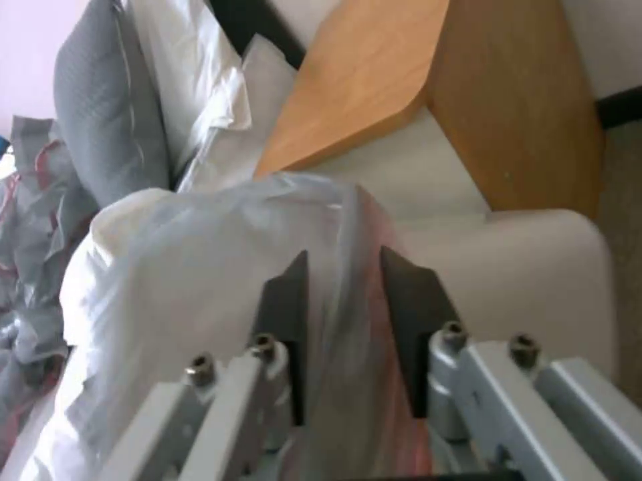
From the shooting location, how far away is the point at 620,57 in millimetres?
543

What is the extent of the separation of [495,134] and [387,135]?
0.410 feet

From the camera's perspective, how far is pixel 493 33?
1.236ft

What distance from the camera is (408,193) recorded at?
440mm

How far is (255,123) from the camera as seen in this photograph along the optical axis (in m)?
0.698

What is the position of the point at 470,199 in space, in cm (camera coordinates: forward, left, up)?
(39.3, -18.0, 4.0)

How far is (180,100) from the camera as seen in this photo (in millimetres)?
709

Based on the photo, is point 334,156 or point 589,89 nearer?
point 334,156

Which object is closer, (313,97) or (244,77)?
(313,97)

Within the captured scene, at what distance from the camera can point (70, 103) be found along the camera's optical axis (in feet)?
2.213

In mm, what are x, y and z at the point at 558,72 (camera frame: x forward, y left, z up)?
(494, -363, 197)

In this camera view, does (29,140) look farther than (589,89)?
Yes

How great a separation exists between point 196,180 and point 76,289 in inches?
9.64

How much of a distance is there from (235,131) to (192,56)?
157 mm

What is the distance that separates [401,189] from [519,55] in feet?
0.644

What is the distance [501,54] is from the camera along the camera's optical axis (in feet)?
1.270

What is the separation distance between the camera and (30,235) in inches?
31.80
